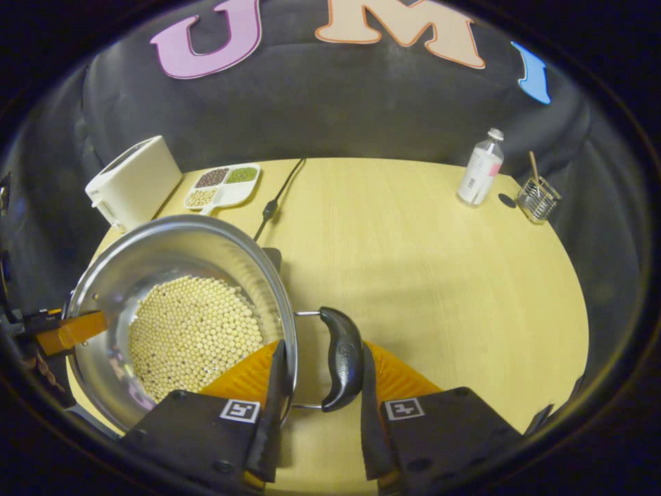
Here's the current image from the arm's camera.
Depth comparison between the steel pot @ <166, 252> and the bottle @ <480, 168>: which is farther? The bottle is more distant.
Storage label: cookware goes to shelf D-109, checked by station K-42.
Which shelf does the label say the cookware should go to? The cookware should go to shelf D-109.
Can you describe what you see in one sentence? My gripper is at the handle of a metal pot of small pale beans or beads on a light wooden table, with a white appliance, a divided tray, a bottle and a wire holder further back, and big colored letters on a dark backdrop.
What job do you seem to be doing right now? Gripping a pot by its handle
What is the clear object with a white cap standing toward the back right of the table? It is a bottle with a label on it.
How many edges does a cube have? A cube has 12 edges.
